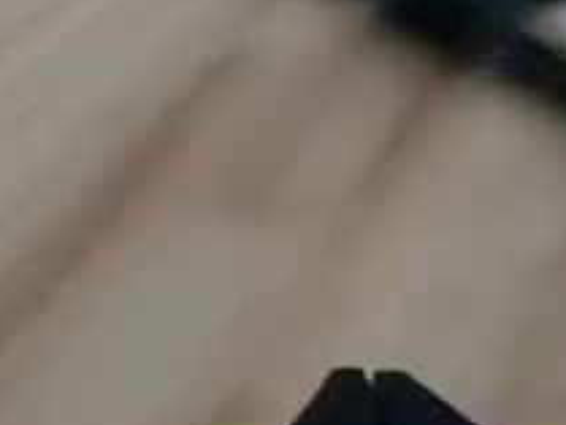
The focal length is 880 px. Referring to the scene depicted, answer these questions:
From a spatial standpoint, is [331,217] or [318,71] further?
[318,71]

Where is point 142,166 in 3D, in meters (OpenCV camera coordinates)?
(-0.089, -0.028, 0.562)

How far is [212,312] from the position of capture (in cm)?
50.4

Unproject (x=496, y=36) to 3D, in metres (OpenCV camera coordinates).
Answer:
(0.175, -0.143, 0.722)

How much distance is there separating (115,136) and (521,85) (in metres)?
0.345

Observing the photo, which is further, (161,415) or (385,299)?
(385,299)

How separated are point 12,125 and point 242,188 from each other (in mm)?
149

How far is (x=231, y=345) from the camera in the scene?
493mm

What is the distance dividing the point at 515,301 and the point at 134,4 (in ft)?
1.151

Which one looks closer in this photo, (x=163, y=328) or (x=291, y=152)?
(x=163, y=328)

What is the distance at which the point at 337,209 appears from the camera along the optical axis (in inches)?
22.88

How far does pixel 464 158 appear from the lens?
2.120ft

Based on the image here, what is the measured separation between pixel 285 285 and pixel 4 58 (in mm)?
244

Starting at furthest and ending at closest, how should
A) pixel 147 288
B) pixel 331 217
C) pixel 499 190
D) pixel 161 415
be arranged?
pixel 499 190 > pixel 331 217 > pixel 147 288 > pixel 161 415

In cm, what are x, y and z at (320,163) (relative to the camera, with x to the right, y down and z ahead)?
(2.6, -3.2, 60.6)

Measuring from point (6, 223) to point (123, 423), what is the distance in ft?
0.464

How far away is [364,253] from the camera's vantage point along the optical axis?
562 millimetres

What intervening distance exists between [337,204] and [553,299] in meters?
0.158

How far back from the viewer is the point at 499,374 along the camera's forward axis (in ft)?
1.732

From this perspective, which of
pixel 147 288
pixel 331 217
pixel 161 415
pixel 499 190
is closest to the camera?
pixel 161 415

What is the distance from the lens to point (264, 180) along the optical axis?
583mm

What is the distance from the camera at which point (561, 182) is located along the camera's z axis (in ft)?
2.161

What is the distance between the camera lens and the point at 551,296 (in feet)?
1.908
